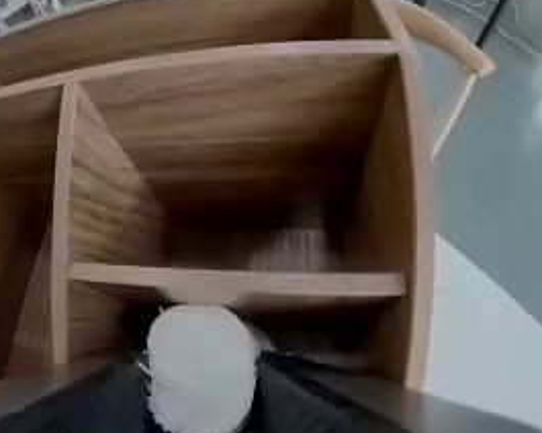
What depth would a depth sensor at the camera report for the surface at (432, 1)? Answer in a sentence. The distance between the lens and the surface at (432, 1) is 1632 mm.
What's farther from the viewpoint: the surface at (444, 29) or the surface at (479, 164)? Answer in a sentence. Of the pair the surface at (444, 29) and the surface at (479, 164), the one farther out is the surface at (479, 164).
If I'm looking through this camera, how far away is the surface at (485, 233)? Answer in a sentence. In this image, the depth of the surface at (485, 233) is roughly 1013 mm.
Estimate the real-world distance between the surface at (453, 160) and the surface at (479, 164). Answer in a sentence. The distance separating the surface at (453, 160) and the surface at (479, 164) is roughly 118 mm.
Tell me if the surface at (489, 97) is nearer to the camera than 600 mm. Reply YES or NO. NO.
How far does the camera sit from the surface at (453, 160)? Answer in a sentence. From the viewpoint of this photo, the surface at (453, 160) is 1134 mm away.
